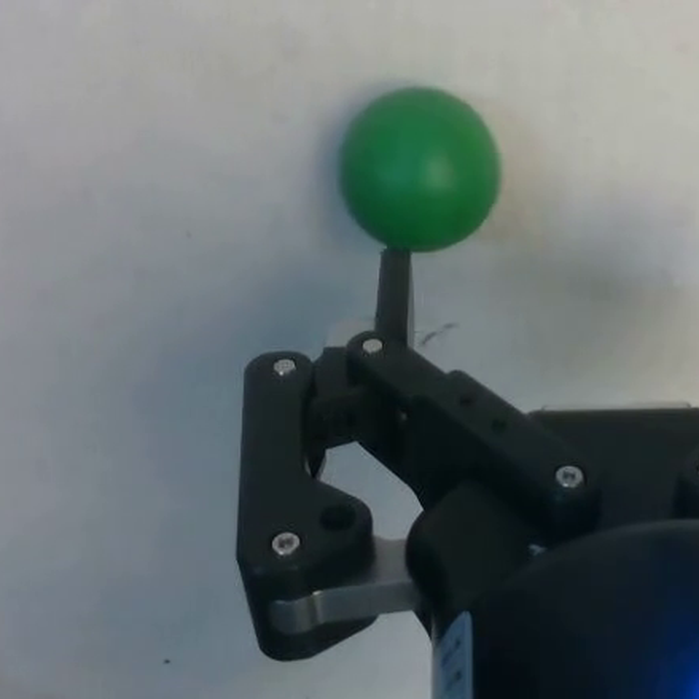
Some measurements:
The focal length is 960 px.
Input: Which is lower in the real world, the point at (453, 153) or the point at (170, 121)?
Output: The point at (170, 121).
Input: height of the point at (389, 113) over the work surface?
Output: Roughly 1.2 inches.
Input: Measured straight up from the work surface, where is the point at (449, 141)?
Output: Roughly 1.4 inches.
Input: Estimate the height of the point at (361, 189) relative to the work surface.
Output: Roughly 1.5 inches.
